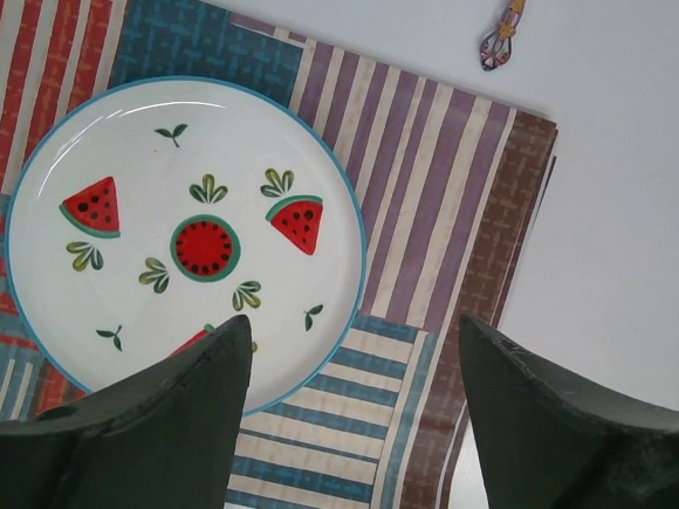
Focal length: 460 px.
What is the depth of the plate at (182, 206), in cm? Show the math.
Actual size ~ 20.5 cm
Edges: (8, 216), (364, 265)
Apparent size = sqrt((364 - 8)**2 + (265 - 216)**2) = 359 px
Distance = focal length * actual size / apparent size = 460 * 20.5 / 359 = 26.3 cm
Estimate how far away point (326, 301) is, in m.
0.29
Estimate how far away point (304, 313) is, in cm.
29.2
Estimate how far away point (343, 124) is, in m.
0.29
